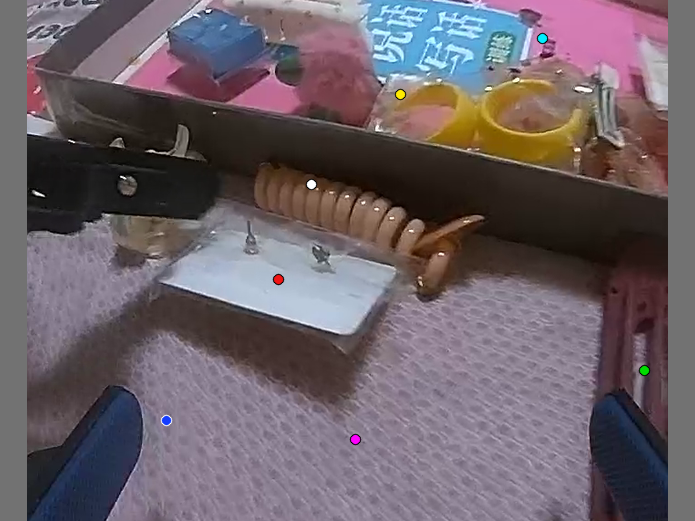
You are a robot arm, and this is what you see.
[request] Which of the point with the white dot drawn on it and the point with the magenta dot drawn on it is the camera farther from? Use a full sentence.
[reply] Of the point with the white dot drawn on it and the point with the magenta dot drawn on it, the more distant from the viewpoint is the point with the white dot drawn on it.
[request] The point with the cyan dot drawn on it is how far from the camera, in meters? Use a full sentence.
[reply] From where the picture was taken, the point with the cyan dot drawn on it is about 0.263 m away.
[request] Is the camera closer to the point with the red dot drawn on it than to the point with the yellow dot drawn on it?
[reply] yes
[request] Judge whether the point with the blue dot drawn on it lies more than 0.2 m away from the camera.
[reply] no
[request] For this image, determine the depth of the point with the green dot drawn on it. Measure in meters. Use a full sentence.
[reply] Seen from the camera, the point with the green dot drawn on it lies at a depth of 0.152 m.
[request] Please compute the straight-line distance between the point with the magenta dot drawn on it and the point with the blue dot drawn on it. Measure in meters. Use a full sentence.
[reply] Taking depth into account, the point with the magenta dot drawn on it and the point with the blue dot drawn on it are 0.055 m apart.
